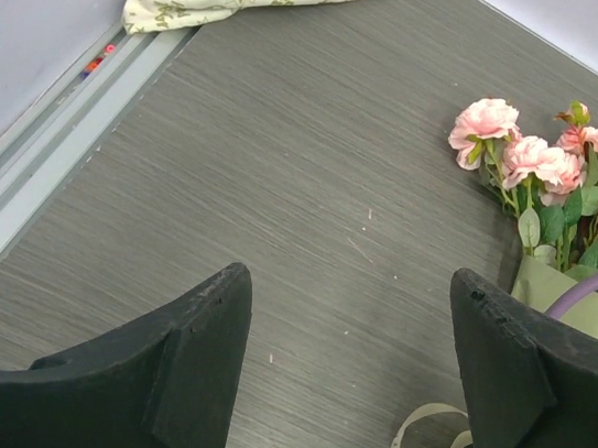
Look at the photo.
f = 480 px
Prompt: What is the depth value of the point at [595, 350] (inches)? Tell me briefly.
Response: The point at [595, 350] appears at a camera distance of 2.9 in.

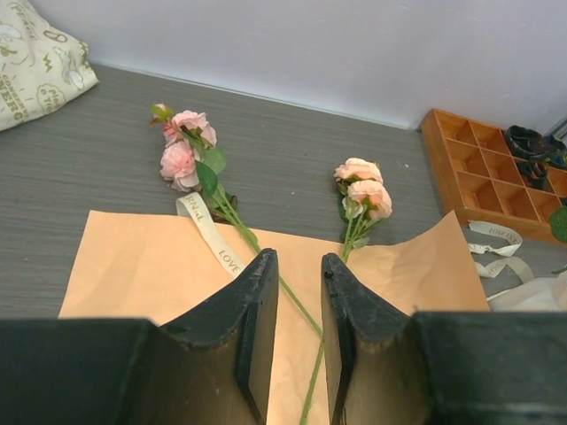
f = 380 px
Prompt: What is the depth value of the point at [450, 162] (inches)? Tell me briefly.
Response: The point at [450, 162] appears at a camera distance of 27.4 in.

